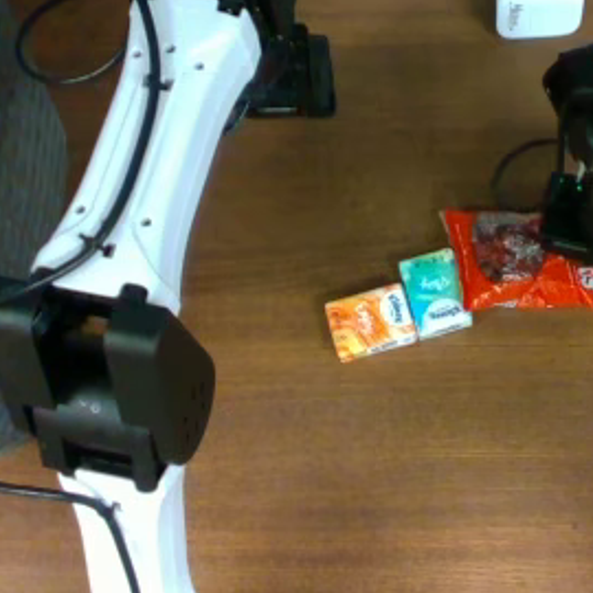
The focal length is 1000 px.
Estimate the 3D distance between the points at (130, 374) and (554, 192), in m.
0.459
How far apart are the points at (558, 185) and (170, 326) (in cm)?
45.0
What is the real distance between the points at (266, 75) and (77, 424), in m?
0.275
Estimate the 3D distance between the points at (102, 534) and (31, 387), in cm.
12.2
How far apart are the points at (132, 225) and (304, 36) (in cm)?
29.9
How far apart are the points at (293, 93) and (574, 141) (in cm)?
21.2
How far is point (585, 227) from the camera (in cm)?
83.1
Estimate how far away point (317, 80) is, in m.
0.776
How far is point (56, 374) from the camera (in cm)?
53.0
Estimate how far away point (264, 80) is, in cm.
70.0
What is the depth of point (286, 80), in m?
0.749
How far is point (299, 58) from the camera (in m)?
0.755
